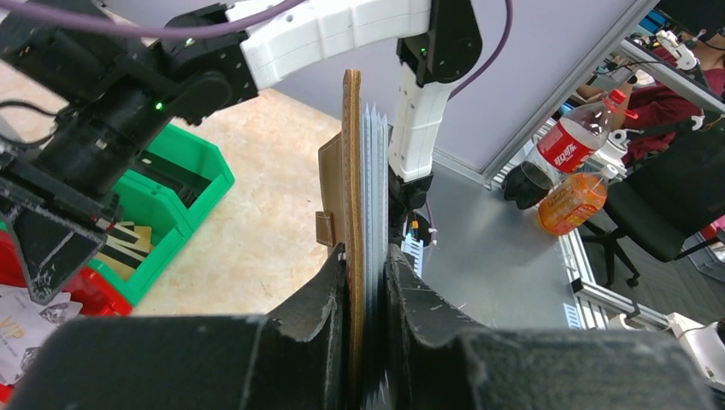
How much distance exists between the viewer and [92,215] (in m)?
0.30

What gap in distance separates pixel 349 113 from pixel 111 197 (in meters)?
0.32

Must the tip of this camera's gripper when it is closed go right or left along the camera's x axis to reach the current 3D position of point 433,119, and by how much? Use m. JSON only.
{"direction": "right", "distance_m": 0.087}

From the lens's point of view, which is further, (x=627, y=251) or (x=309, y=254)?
(x=627, y=251)

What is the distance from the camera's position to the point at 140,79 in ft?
0.95

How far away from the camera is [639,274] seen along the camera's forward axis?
246.2cm

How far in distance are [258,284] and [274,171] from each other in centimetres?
23.3

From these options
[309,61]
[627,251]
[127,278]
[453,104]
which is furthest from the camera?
[627,251]

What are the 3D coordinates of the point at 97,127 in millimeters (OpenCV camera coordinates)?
(-220, -63, 296)

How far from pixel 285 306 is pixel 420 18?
339 mm

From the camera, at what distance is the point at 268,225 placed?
0.60m

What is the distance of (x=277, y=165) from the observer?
0.69m

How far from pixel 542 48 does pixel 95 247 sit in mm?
823

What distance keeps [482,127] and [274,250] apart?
0.59 m

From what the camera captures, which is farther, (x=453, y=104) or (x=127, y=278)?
(x=453, y=104)

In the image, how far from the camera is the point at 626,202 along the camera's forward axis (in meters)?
2.25

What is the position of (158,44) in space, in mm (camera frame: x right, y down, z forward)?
(-178, -136, 310)

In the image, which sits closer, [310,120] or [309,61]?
[309,61]

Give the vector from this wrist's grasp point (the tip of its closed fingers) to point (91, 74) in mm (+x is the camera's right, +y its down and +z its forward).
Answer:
(-204, -115, 119)

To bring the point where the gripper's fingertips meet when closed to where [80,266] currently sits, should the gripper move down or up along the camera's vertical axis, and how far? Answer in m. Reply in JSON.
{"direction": "down", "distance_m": 0.033}

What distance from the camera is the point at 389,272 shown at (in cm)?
11.2

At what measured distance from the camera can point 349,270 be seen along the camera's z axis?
0.368 ft

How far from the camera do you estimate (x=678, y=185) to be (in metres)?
2.27

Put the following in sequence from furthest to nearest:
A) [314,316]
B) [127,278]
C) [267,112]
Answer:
1. [267,112]
2. [127,278]
3. [314,316]

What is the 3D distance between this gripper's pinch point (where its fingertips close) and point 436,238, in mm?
612

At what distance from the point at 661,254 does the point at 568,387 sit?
2607 millimetres

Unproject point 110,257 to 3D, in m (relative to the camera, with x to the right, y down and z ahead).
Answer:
(-0.316, 0.064, 0.447)
